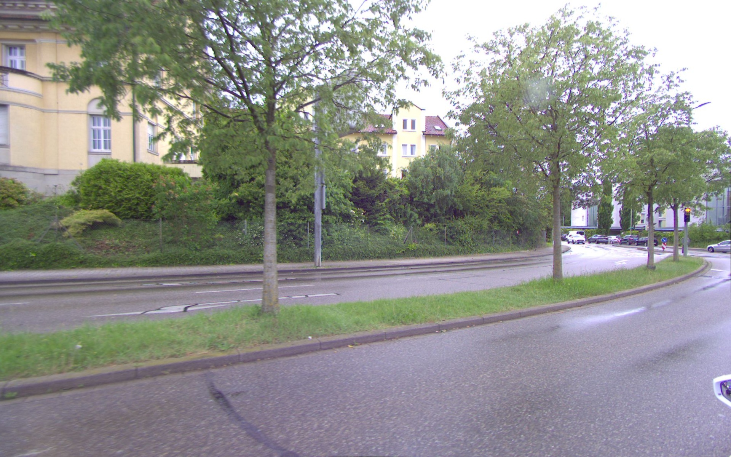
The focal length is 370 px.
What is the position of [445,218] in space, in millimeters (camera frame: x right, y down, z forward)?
(5018, -778, 24386)

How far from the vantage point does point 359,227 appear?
20662mm

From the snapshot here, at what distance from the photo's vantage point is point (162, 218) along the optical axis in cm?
1575

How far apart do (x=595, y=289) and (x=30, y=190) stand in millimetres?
23529

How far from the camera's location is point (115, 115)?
544cm

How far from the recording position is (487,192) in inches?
997

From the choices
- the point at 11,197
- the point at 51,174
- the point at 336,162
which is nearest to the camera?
the point at 336,162

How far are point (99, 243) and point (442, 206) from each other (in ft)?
57.8

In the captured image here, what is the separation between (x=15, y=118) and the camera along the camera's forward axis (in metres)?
17.4

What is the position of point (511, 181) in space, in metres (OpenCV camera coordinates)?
(3.89, -1.30, 10.21)

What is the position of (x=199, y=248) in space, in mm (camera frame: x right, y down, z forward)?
(-6499, 634, 14412)

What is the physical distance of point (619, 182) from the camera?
45.8 ft

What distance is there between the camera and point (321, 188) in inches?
598

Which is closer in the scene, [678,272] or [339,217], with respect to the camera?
[678,272]

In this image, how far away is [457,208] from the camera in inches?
935

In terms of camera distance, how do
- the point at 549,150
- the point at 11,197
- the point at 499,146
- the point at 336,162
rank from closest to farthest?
the point at 336,162 → the point at 549,150 → the point at 499,146 → the point at 11,197

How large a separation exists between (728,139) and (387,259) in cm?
1665

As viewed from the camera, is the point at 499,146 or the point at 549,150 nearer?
the point at 549,150

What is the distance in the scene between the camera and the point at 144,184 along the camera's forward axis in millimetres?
14955

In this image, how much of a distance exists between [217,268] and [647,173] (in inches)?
625

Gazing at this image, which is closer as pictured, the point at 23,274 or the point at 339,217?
the point at 23,274

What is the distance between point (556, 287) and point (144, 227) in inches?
581

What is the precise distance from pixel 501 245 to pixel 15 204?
27460 mm
